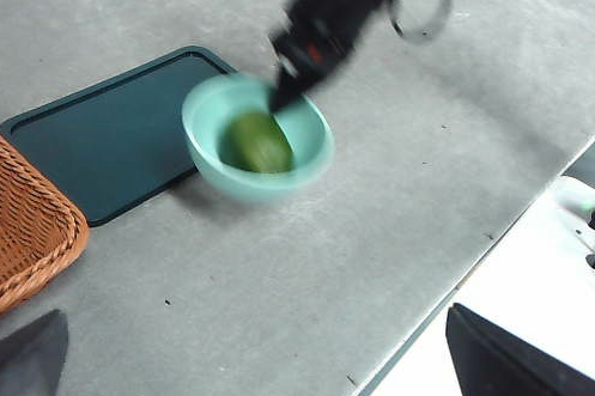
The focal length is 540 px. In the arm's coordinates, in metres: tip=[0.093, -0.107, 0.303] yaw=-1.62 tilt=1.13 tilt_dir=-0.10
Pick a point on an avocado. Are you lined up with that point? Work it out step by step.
Avocado: pixel (257, 142)
Where the gripper would land if lowered vertically: below the image
Offset right in the image ≈ 0.018 m
Offset up in the image ≈ 0.301 m
Image right, in the arm's axes = (cos(yaw), sin(yaw)) = (cos(-1.62), sin(-1.62)) = (-0.049, -0.999)
Image up, in the arm's axes = (-sin(yaw), cos(yaw)) = (0.999, -0.049)
Move = offset right × image right + offset up × image up = 0.018 × (-0.049, -0.999) + 0.301 × (0.999, -0.049) = (0.300, -0.033) m
Target = tip + move = (0.093, -0.107) + (0.300, -0.033) = (0.393, -0.140) m
Distance to move = √(0.300² + (-0.033)²) = 0.302 m
Lined up (within 0.02 m)? 0.302 ≥ 0.02, so no
